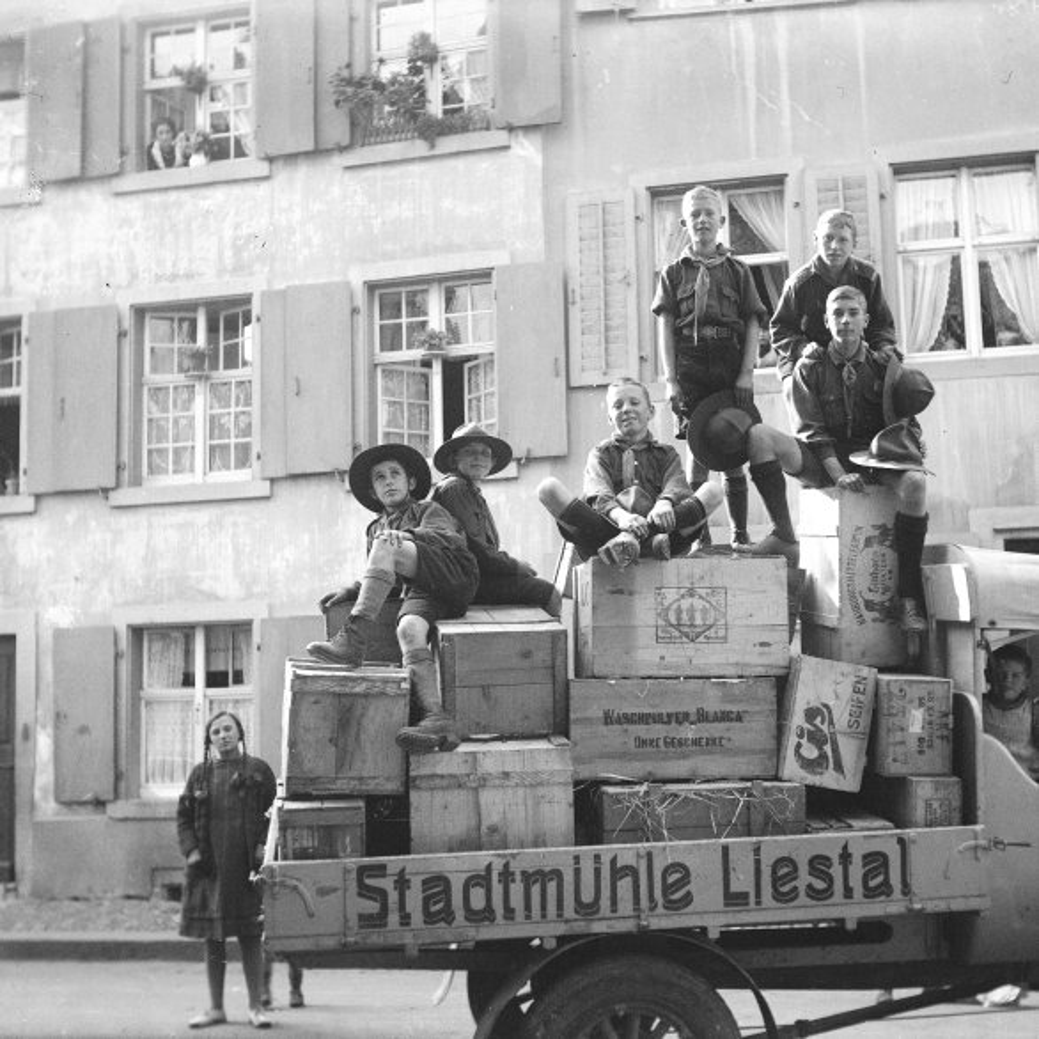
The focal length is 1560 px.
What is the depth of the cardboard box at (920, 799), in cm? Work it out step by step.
Edge pixels: (865, 802), (962, 802)
Physical span ≈ 32.3 cm
Span in the image = 962 − 865 = 97 px
Depth = focal length × physical span / span in the image = 1560 × 32.3 / 97 = 519.5 cm
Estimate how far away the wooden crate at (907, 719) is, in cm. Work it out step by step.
Edge pixels: (910, 674), (910, 777)
Physical span ≈ 35.1 cm
Span in the image = 777 − 674 = 103 px
Depth = focal length × physical span / span in the image = 1560 × 35.1 / 103 = 531.6 cm
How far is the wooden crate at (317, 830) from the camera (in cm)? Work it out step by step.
Edge pixels: (269, 832), (366, 832)
Physical span ≈ 30.3 cm
Span in the image = 366 − 269 = 97 px
Depth = focal length × physical span / span in the image = 1560 × 30.3 / 97 = 487.3 cm
